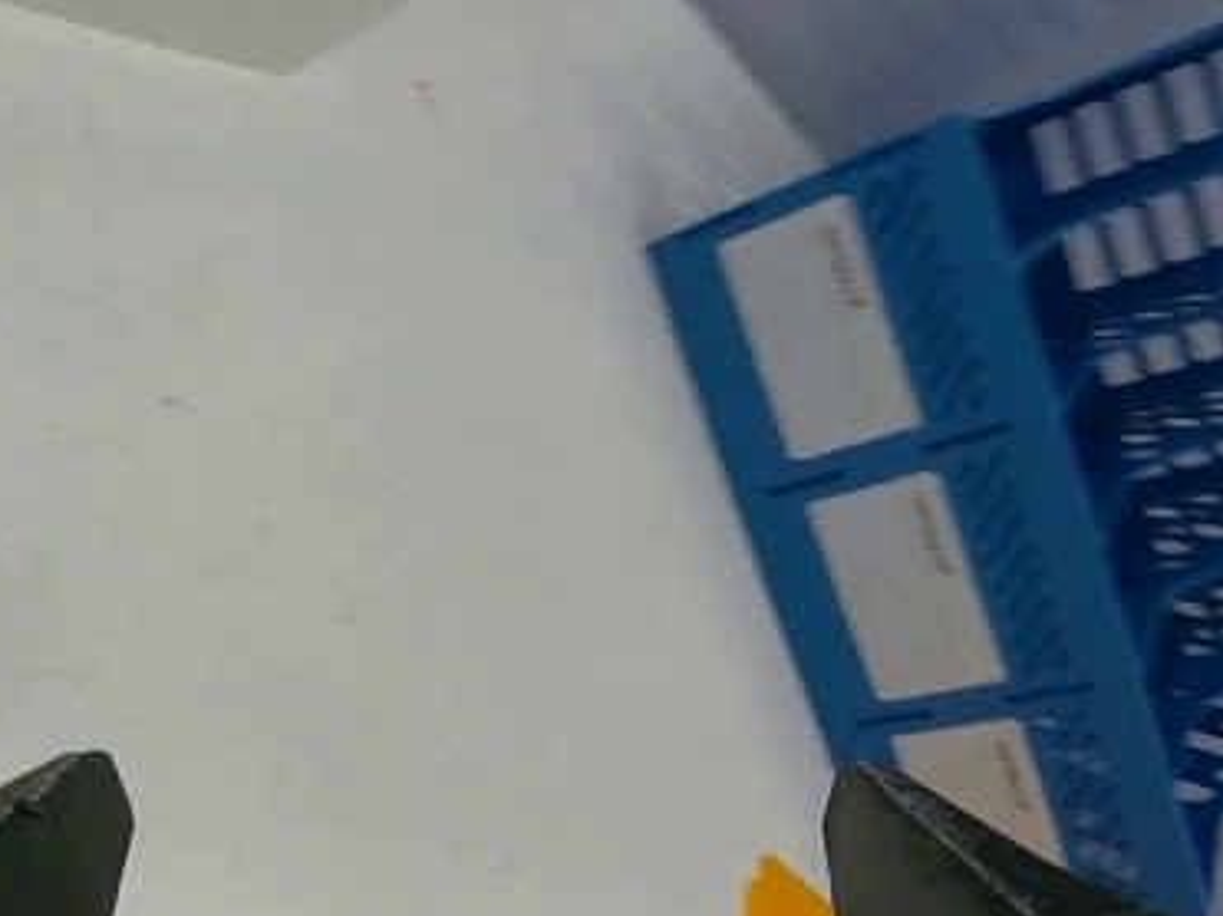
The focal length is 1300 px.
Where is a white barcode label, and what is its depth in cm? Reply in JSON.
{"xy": [809, 291], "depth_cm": 47.2}
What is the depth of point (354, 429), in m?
0.348
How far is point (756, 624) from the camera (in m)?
0.516
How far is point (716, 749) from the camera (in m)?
0.472
